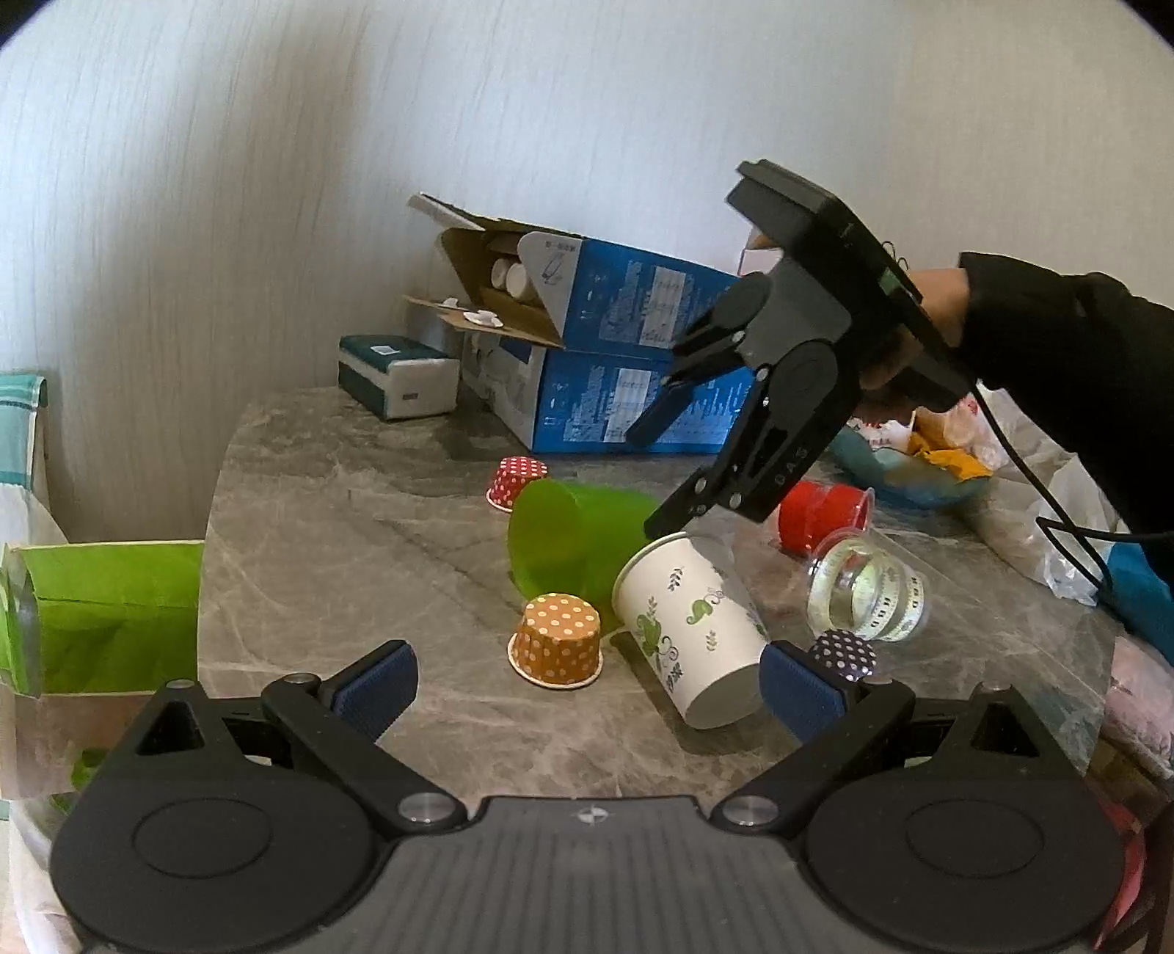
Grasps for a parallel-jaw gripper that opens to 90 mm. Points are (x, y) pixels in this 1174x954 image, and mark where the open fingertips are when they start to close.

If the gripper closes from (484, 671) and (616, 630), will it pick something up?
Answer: No

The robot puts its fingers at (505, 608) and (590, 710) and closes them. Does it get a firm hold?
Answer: Yes

